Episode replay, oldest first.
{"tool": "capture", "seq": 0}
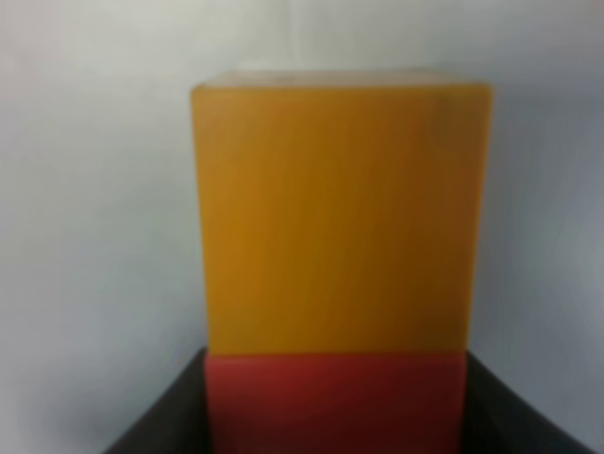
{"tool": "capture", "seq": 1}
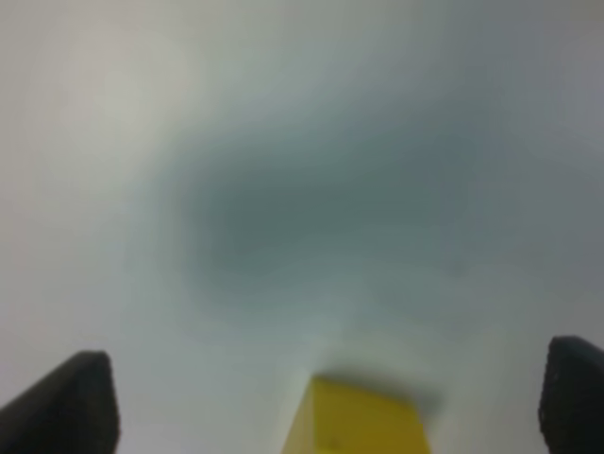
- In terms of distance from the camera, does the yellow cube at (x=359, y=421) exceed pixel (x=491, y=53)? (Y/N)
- Y
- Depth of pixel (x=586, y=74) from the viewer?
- approx. 17.2 centimetres
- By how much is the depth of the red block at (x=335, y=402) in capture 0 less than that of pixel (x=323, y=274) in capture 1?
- 9.0 centimetres
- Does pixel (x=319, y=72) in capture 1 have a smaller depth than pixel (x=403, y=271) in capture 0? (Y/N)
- N
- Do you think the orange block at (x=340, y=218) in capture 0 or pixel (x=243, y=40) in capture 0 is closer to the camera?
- the orange block at (x=340, y=218) in capture 0
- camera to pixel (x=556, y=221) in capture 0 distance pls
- approx. 13.0 centimetres
